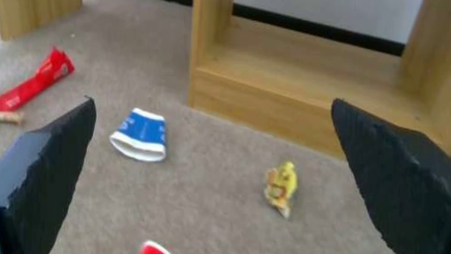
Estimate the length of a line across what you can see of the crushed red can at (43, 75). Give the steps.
Actual span ≈ 20.6 cm
Opposite edges: (3, 110), (67, 56)
Span in the image = √((67 - 3)² + (110 - 56)²) = 84 px
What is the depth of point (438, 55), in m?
0.659
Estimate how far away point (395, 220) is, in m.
0.088
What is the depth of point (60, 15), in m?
1.153
